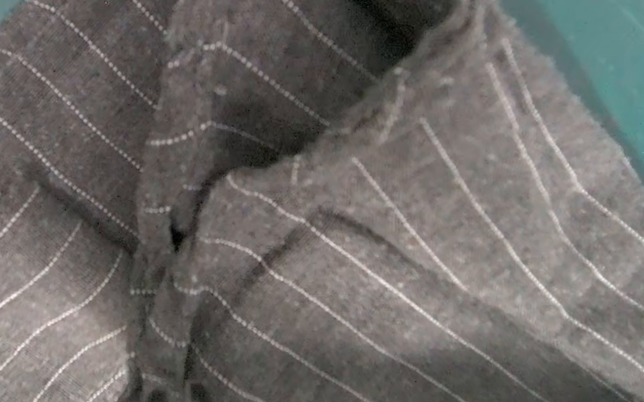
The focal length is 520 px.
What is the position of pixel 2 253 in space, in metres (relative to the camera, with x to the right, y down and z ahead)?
(-0.065, 0.011, 0.095)

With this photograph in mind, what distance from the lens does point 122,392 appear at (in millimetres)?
113

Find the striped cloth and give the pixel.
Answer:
(441, 295)

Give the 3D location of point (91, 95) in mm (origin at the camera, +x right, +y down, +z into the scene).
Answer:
(-46, -20, 95)

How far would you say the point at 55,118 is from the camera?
3.70 inches

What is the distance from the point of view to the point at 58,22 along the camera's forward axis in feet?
0.289

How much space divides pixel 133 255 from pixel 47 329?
0.024 m

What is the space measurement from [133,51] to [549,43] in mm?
94

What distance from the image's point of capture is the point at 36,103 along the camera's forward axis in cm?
9.2

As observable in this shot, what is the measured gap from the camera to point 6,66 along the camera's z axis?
0.088m

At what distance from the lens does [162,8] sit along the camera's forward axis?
9.4 cm

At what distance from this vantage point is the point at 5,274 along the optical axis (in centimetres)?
9.7

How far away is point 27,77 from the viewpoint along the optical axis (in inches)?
3.54
